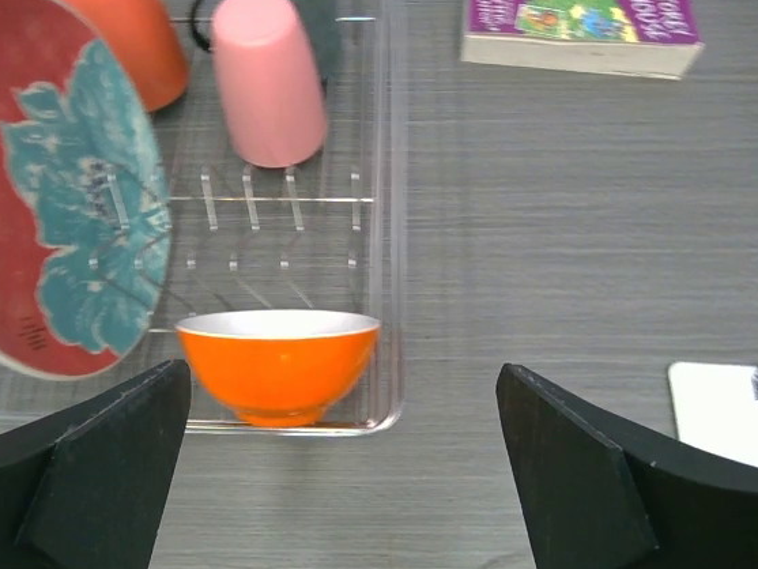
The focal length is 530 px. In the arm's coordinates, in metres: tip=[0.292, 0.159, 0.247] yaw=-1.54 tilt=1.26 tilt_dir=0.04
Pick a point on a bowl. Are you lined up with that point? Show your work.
Bowl: pixel (274, 365)
Going straight down, the gripper lands at: (361, 464)
Error right in the picture ≈ -0.039 m
Error up in the picture ≈ 0.032 m
Picture right, in the arm's axes = (cos(yaw), sin(yaw)) = (cos(-1.54), sin(-1.54)) = (0.031, -1.000)
Picture up, in the arm's axes = (-sin(yaw), cos(yaw)) = (1.000, 0.031)
Move = error right × picture right + error up × picture up = -0.039 × (0.031, -1.000) + 0.032 × (1.000, 0.031) = (0.031, 0.040) m
Goal = tip + move = (0.292, 0.159) + (0.031, 0.040) = (0.323, 0.199) m
Distance to move = √(0.031² + 0.040²) = 0.051 m
Lined up (within 0.02 m)? 0.051 ≥ 0.02, so no
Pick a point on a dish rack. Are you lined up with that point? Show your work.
Dish rack: pixel (308, 236)
Going straight down, the gripper lands at: (361, 464)
Error right in the picture ≈ -0.043 m
Error up in the picture ≈ 0.177 m
Picture right, in the arm's axes = (cos(yaw), sin(yaw)) = (cos(-1.54), sin(-1.54)) = (0.031, -1.000)
Picture up, in the arm's axes = (-sin(yaw), cos(yaw)) = (1.000, 0.031)
Move = error right × picture right + error up × picture up = -0.043 × (0.031, -1.000) + 0.177 × (1.000, 0.031) = (0.176, 0.048) m
Goal = tip + move = (0.292, 0.159) + (0.176, 0.048) = (0.468, 0.207) m
Distance to move = √(0.176² + 0.048²) = 0.182 m
Lined up (within 0.02 m)? 0.182 ≥ 0.02, so no
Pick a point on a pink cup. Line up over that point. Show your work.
Pink cup: pixel (271, 93)
Going straight down, the gripper lands at: (361, 464)
Error right in the picture ≈ -0.059 m
Error up in the picture ≈ 0.236 m
Picture right, in the arm's axes = (cos(yaw), sin(yaw)) = (cos(-1.54), sin(-1.54)) = (0.031, -1.000)
Picture up, in the arm's axes = (-sin(yaw), cos(yaw)) = (1.000, 0.031)
Move = error right × picture right + error up × picture up = -0.059 × (0.031, -1.000) + 0.236 × (1.000, 0.031) = (0.234, 0.066) m
Goal = tip + move = (0.292, 0.159) + (0.234, 0.066) = (0.526, 0.225) m
Distance to move = √(0.234² + 0.066²) = 0.243 m
Lined up already (within 0.02 m)? 0.243 ≥ 0.02, so no
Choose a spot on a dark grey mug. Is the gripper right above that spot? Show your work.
Dark grey mug: pixel (316, 22)
Going straight down, the gripper lands at: (361, 464)
Error right in the picture ≈ -0.031 m
Error up in the picture ≈ 0.314 m
Picture right, in the arm's axes = (cos(yaw), sin(yaw)) = (cos(-1.54), sin(-1.54)) = (0.031, -1.000)
Picture up, in the arm's axes = (-sin(yaw), cos(yaw)) = (1.000, 0.031)
Move = error right × picture right + error up × picture up = -0.031 × (0.031, -1.000) + 0.314 × (1.000, 0.031) = (0.313, 0.041) m
Goal = tip + move = (0.292, 0.159) + (0.313, 0.041) = (0.605, 0.200) m
Distance to move = √(0.313² + 0.041²) = 0.316 m
Lined up (within 0.02 m)? 0.316 ≥ 0.02, so no
